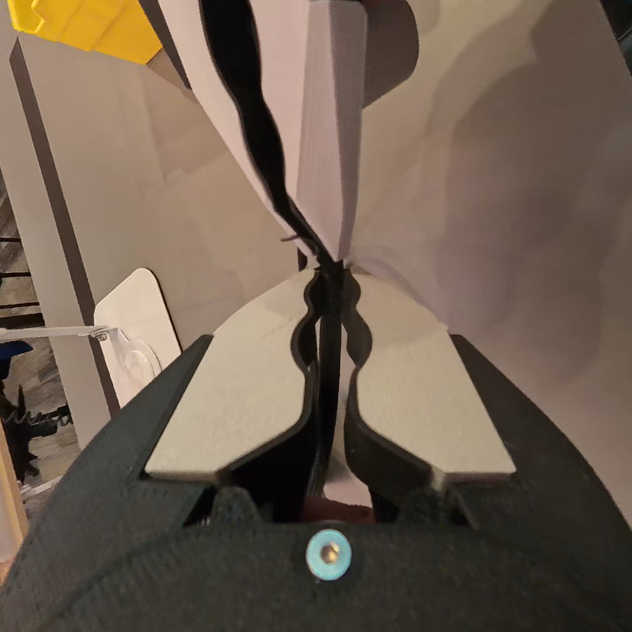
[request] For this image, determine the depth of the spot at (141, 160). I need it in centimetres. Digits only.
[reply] 39.7
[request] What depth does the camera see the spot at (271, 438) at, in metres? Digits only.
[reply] 0.070
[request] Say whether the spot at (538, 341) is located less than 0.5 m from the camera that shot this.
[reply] Yes
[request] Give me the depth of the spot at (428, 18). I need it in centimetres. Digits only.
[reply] 20.8
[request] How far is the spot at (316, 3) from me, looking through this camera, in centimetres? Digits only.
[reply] 7.1
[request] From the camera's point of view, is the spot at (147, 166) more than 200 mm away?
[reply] Yes
